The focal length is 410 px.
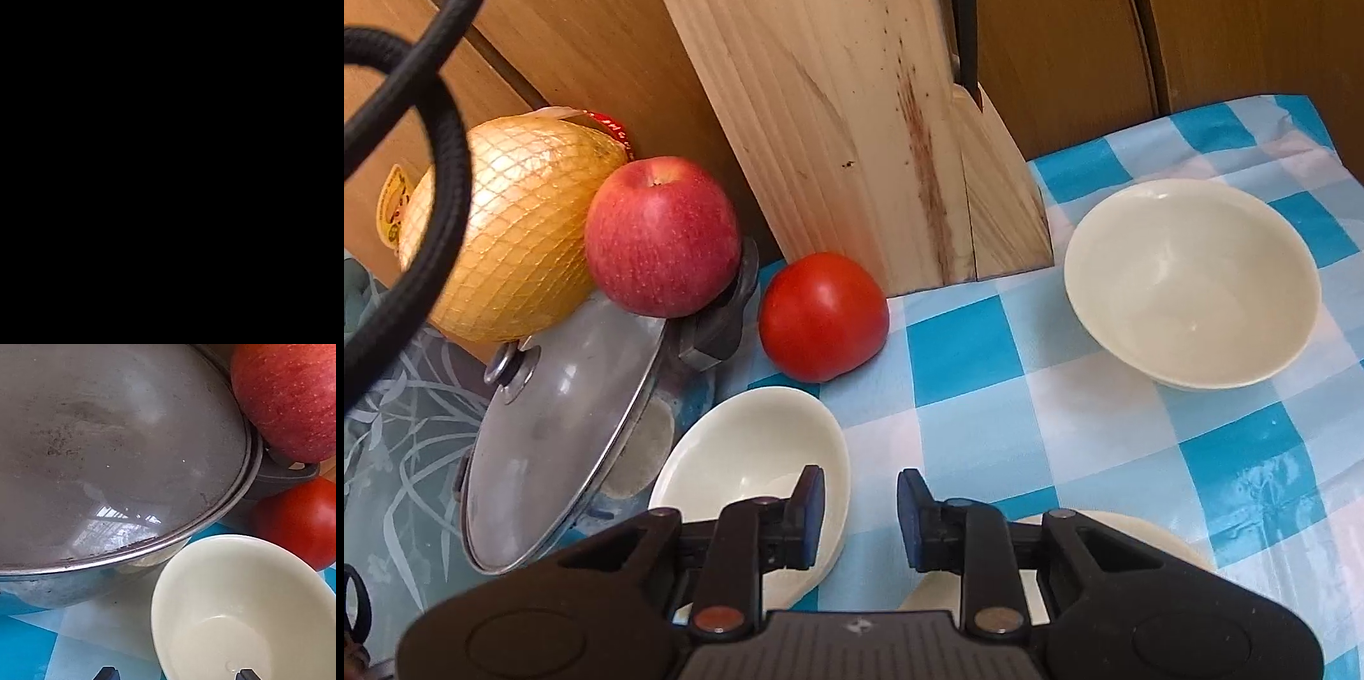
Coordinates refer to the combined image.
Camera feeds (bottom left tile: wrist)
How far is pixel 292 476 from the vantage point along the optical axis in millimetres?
232

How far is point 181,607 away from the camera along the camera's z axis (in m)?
0.187

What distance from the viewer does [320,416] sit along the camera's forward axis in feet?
0.614

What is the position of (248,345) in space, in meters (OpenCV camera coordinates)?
(0.040, -0.087, 0.197)

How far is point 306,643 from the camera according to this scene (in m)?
0.195

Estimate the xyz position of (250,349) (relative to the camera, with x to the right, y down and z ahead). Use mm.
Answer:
(41, -84, 195)

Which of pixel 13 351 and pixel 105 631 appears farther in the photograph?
pixel 105 631

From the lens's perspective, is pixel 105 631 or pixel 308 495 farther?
pixel 308 495

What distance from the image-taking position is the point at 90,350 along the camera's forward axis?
183mm

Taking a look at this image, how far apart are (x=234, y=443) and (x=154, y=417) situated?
46 millimetres

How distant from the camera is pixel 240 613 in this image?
0.206 meters

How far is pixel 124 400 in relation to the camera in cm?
17.3

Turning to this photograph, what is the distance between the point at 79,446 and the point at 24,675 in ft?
0.358

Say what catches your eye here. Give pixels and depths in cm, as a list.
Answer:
- cream bowl (251,638): 20.4 cm
- lidded steel pot (18,444): 14.1 cm
- apple (301,386): 18.2 cm

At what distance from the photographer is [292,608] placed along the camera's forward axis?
0.202 meters

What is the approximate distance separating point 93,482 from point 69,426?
0.027m

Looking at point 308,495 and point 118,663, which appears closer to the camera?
point 118,663

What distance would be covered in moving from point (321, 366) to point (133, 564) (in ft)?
0.418
